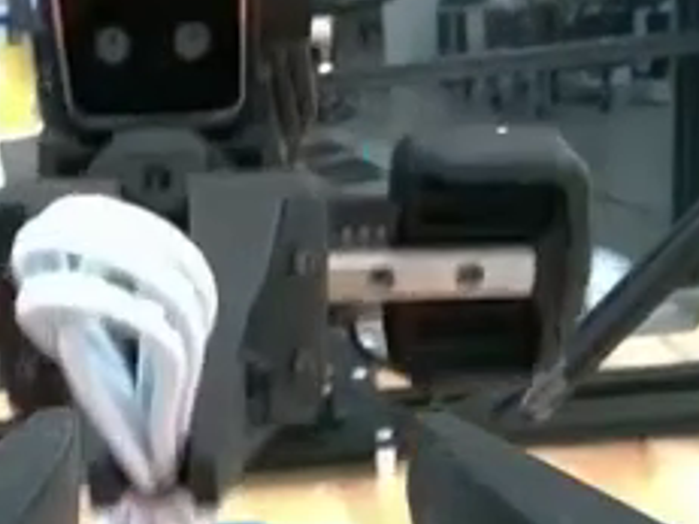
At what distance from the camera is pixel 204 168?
8.99 inches

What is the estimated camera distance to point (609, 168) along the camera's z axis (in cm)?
361.7

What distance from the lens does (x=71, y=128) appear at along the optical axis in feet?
0.766

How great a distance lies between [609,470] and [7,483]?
0.568 metres

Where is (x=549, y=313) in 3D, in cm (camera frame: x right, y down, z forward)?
(4.5, 1.2, 24.9)

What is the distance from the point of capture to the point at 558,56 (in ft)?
11.539

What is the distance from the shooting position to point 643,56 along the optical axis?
356.2cm

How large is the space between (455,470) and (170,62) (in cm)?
15.8

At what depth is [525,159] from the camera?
0.234m

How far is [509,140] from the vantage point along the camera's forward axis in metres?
0.241

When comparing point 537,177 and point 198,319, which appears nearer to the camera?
point 198,319

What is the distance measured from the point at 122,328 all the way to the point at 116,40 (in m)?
0.108

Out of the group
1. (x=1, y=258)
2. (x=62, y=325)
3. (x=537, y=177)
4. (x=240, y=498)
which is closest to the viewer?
(x=62, y=325)

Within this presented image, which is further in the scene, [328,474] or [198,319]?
[328,474]

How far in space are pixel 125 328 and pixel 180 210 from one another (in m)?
0.083

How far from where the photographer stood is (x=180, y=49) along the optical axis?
22.8 centimetres

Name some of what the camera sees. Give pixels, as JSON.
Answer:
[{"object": "cord", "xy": [122, 389]}]

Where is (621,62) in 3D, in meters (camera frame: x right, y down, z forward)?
(0.871, -0.663, 3.555)
